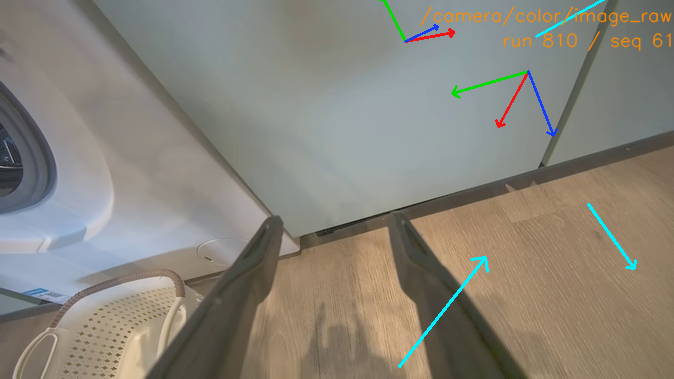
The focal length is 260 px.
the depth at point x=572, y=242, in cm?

It's about 40.4 centimetres away.

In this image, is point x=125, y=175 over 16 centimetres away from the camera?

yes

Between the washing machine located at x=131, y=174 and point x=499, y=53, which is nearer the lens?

It looks like point x=499, y=53 is nearer.

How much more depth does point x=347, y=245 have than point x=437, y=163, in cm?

15.0 centimetres more distance.

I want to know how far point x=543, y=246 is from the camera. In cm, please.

Estimated at 41.4 centimetres.

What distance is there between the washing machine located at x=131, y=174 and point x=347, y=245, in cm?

Around 36.3 centimetres.

